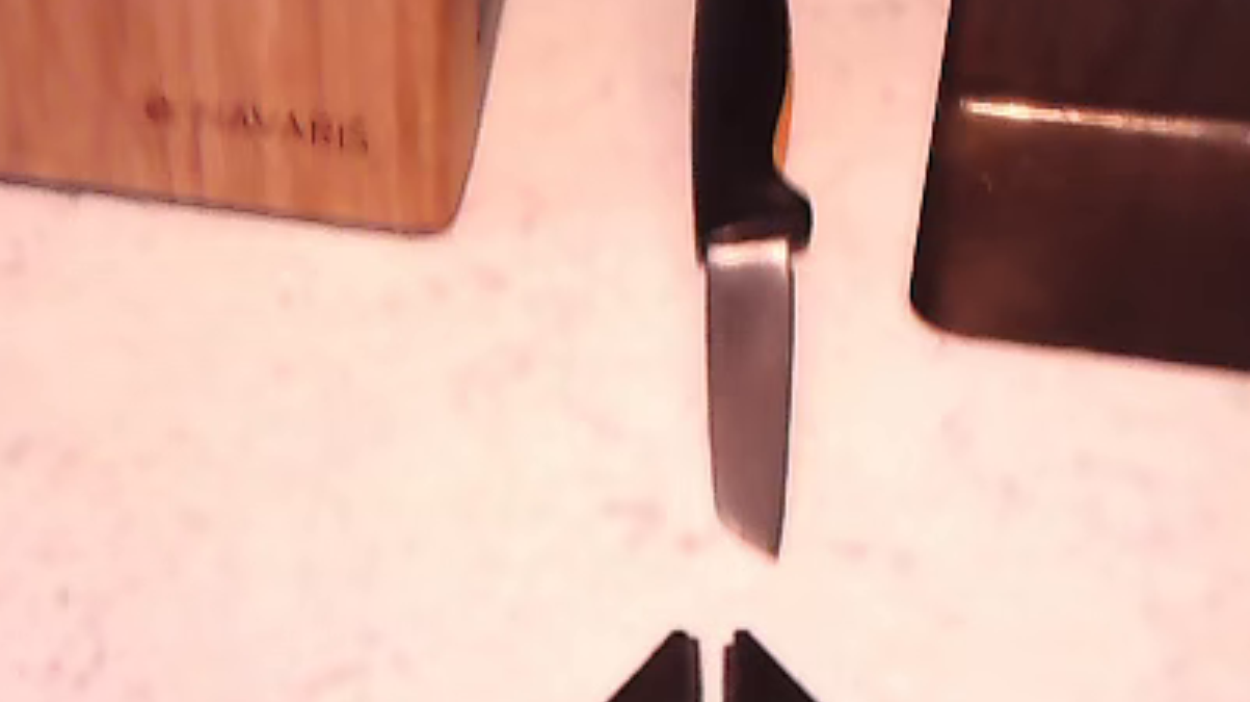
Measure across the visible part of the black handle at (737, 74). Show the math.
Actual span ≈ 2.2 cm
Edge pixels: (694, 78), (788, 71)
Span in pixels = √((788 − 694)² + (78 − 71)²) = 94 px
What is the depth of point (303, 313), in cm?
29.3
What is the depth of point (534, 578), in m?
0.246
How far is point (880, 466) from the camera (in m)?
0.264
